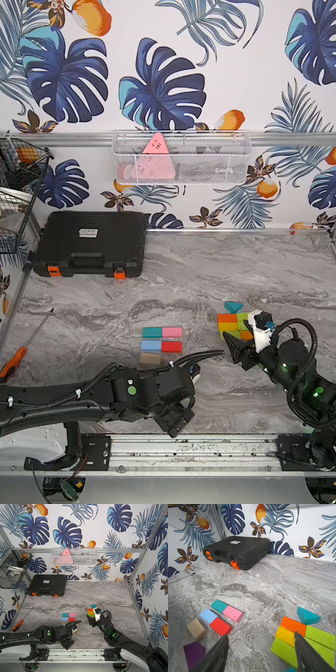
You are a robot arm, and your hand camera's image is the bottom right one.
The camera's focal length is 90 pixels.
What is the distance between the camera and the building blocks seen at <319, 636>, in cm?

Maybe 20.2 cm.

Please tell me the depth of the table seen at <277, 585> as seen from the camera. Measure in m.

Estimated at 0.378 m.

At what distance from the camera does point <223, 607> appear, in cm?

It's roughly 32.5 cm from the lens.

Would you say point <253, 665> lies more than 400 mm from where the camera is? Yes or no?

no

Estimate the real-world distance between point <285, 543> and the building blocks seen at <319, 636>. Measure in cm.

Around 51.0 cm.

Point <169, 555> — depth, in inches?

Estimated at 24.0 in.

